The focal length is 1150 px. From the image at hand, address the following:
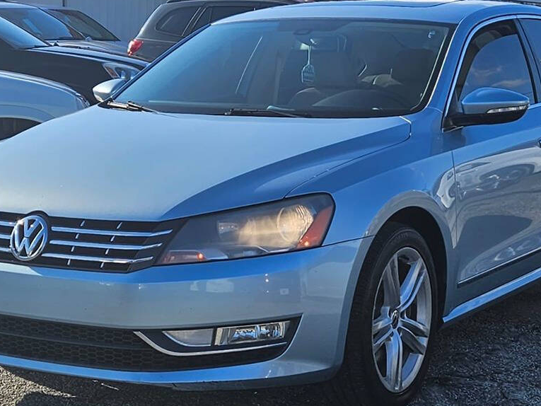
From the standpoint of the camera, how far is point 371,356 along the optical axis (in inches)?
162

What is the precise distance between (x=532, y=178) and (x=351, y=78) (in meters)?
0.99

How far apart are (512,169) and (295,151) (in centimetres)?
134

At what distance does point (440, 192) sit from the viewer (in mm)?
4542

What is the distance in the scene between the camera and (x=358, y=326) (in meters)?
4.07

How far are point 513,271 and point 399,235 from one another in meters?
1.22

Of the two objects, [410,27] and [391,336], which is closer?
[391,336]

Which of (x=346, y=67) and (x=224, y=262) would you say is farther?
(x=346, y=67)

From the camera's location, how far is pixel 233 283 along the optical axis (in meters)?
3.80

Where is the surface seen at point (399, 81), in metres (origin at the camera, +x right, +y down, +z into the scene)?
(0.57, -0.53, 5.06)

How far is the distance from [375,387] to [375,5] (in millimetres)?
2341

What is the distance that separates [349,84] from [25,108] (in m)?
3.72

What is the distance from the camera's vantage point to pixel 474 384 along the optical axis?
4691 millimetres

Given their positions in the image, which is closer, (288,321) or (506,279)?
(288,321)

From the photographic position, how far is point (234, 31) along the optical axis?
229 inches

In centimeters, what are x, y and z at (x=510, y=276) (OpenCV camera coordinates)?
(110, 34, 526)

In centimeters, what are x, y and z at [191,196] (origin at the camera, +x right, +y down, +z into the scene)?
(-27, -2, 394)

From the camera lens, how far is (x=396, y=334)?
4334mm

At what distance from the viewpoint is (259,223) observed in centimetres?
389

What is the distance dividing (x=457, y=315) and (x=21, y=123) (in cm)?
449

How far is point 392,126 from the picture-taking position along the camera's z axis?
4.59 meters
